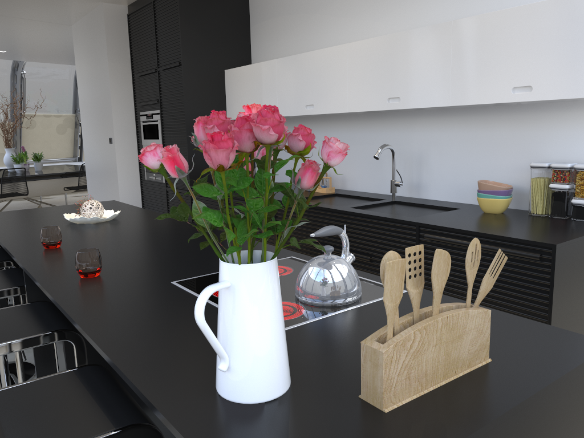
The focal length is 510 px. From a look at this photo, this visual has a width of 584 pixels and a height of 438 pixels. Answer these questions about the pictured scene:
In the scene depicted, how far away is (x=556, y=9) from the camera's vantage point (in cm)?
261

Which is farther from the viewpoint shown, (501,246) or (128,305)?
(501,246)

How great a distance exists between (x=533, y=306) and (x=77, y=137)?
1245cm

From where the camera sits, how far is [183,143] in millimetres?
5253

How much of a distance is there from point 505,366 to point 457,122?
2699 millimetres

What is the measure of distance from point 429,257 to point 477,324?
1.78 m

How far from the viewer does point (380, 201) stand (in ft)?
12.4

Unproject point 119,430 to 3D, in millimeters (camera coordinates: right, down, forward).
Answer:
(-389, 477, 1142)

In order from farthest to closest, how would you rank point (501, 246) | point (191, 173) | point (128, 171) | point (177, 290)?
point (128, 171), point (191, 173), point (501, 246), point (177, 290)

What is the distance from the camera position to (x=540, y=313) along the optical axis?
2397 millimetres

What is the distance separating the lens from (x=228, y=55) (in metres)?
5.32

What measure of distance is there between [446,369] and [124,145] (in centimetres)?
576

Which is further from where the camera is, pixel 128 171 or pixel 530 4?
pixel 128 171

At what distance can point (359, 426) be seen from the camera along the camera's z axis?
36.8 inches

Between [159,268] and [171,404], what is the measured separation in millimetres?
1084

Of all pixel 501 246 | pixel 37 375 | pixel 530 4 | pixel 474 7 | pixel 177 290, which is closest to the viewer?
pixel 177 290

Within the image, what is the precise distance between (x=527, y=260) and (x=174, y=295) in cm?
168

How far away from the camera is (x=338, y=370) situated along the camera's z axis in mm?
1151

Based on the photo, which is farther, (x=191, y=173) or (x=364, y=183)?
(x=191, y=173)

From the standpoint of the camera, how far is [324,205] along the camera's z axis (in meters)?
3.64

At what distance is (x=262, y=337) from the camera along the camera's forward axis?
101 centimetres

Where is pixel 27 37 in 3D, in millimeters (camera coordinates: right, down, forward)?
(-4066, -2788, 7762)

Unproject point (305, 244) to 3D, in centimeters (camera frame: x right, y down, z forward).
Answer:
(10, 19, 380)
